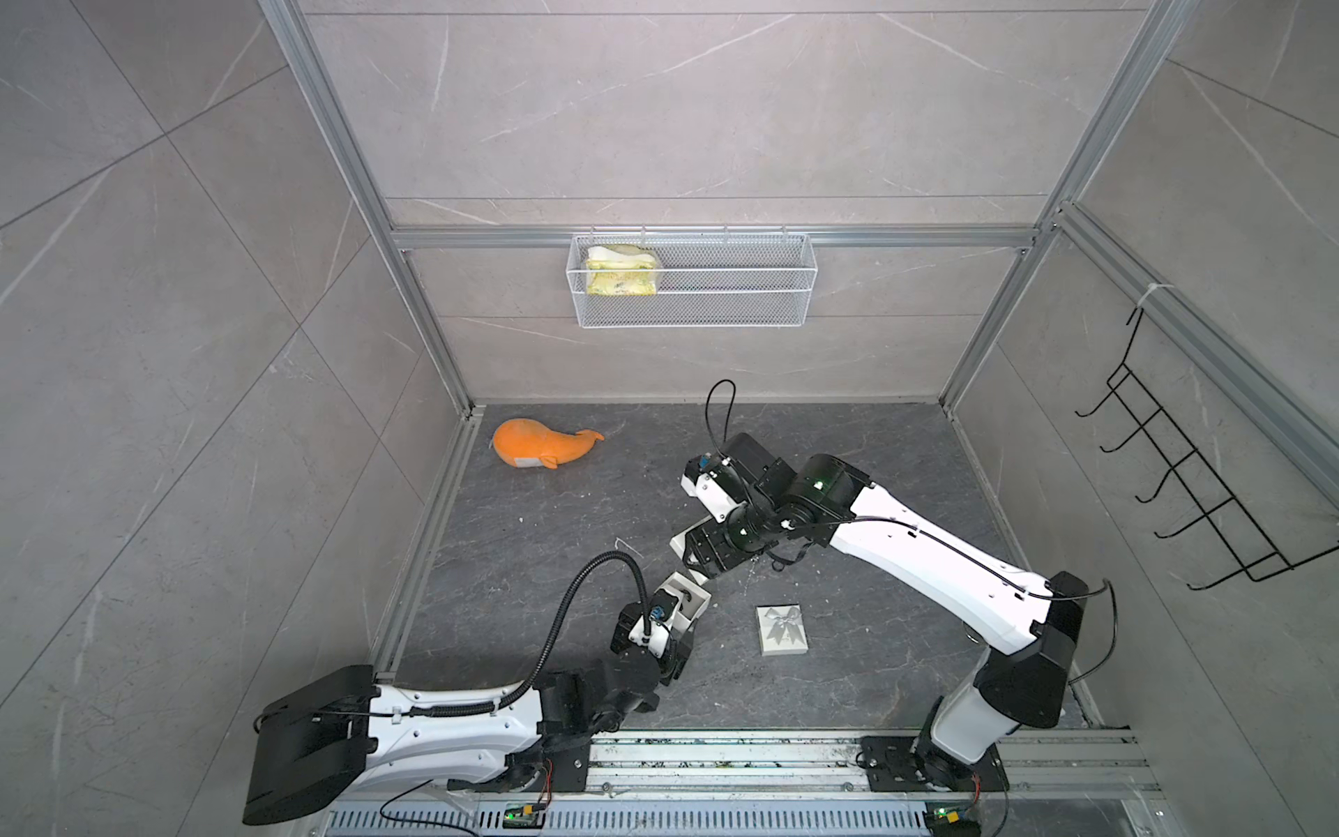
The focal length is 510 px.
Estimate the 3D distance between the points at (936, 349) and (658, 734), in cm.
97.1
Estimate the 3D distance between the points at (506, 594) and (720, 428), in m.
0.57
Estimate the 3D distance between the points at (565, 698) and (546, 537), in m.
0.43
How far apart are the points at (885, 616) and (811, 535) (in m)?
0.51
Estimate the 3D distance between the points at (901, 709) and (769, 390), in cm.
71.9
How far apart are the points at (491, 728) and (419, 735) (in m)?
0.07
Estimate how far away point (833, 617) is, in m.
0.90
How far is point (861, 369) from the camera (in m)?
1.19
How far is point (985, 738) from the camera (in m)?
0.57
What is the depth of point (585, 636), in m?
0.88
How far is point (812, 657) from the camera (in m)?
0.85
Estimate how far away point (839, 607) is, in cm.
91.0
